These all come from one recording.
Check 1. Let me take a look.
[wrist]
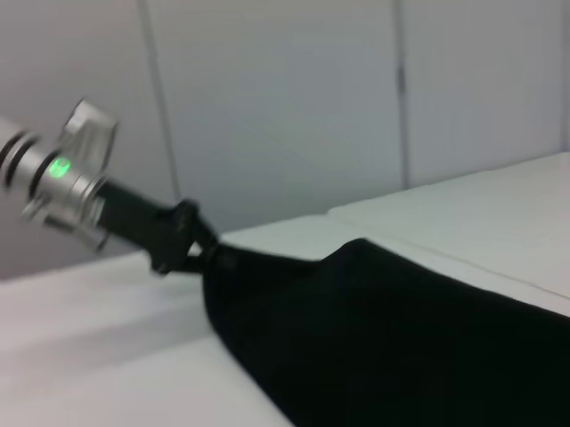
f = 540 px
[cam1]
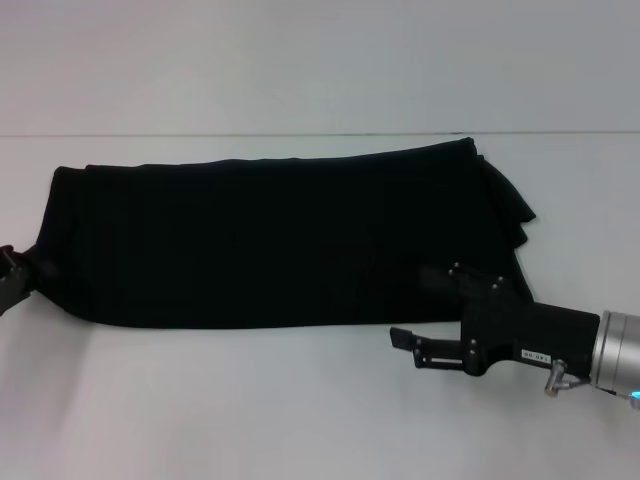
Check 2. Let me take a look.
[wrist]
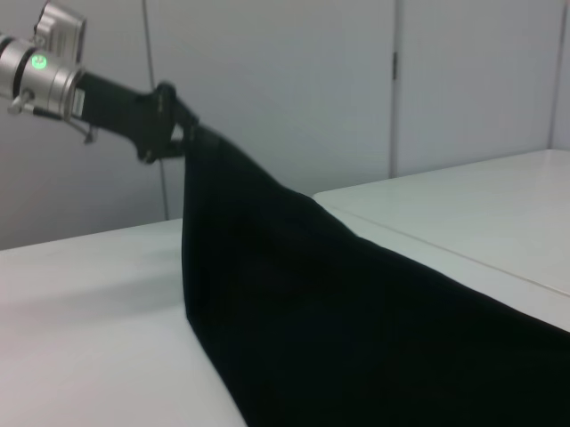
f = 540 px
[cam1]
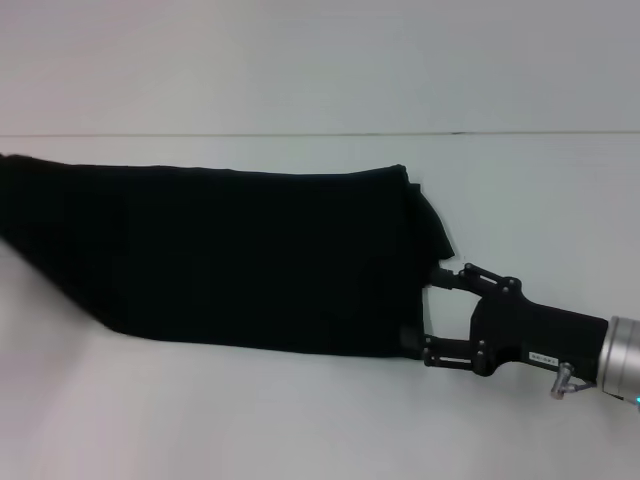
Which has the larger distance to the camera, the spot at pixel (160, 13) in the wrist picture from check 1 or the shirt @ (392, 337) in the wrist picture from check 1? That's the spot at pixel (160, 13) in the wrist picture from check 1.
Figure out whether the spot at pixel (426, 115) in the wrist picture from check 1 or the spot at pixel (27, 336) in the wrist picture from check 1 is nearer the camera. The spot at pixel (27, 336) in the wrist picture from check 1 sits closer.
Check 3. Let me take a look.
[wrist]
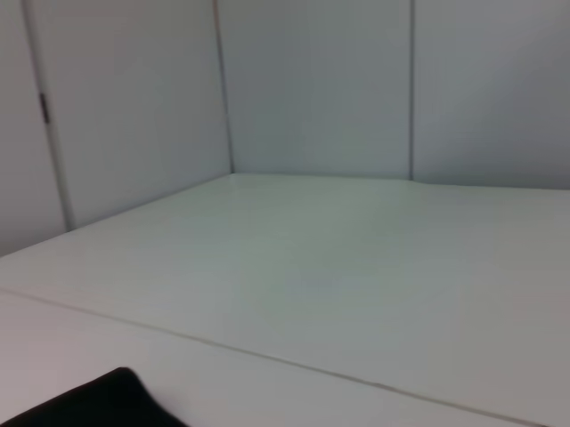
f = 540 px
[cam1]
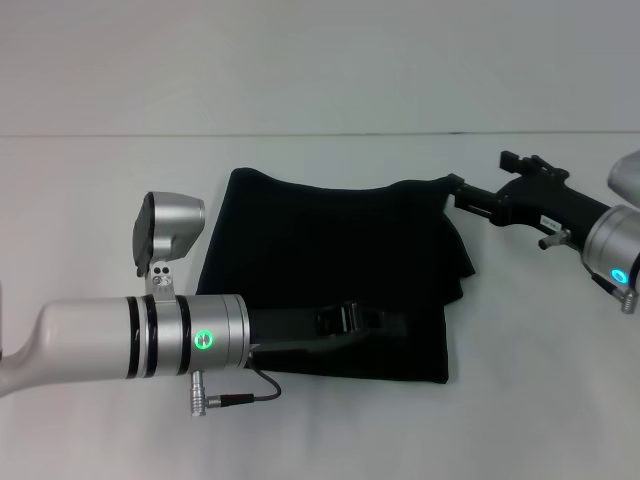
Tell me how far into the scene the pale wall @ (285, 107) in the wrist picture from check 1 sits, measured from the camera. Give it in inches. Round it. Close to 35 inches.
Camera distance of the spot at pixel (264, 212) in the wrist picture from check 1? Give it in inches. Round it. The camera is 36 inches from the spot at pixel (264, 212) in the wrist picture from check 1.
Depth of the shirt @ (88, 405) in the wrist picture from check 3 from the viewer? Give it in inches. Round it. Looks like 15 inches.
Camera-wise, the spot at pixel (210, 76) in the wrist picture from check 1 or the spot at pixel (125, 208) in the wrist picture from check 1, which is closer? Pretty sure it's the spot at pixel (125, 208) in the wrist picture from check 1.
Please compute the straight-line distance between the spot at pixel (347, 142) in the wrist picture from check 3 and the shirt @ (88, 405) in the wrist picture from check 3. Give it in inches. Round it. It's about 29 inches.
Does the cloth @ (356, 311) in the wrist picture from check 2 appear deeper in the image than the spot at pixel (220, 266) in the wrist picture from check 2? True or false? false
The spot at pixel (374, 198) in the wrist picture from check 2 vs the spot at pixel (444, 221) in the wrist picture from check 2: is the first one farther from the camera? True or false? true
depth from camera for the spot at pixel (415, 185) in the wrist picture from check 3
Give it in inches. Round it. The spot at pixel (415, 185) in the wrist picture from check 3 sits about 37 inches away.
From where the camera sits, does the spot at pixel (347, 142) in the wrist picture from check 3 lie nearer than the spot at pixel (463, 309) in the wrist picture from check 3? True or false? false
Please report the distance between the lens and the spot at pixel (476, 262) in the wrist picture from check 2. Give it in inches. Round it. Estimated at 22 inches.
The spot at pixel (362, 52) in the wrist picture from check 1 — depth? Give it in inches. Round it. Maybe 35 inches.
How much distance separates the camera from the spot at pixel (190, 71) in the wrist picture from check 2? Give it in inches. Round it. That's 32 inches.
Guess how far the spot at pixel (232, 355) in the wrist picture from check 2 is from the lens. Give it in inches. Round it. I'd estimate 16 inches.
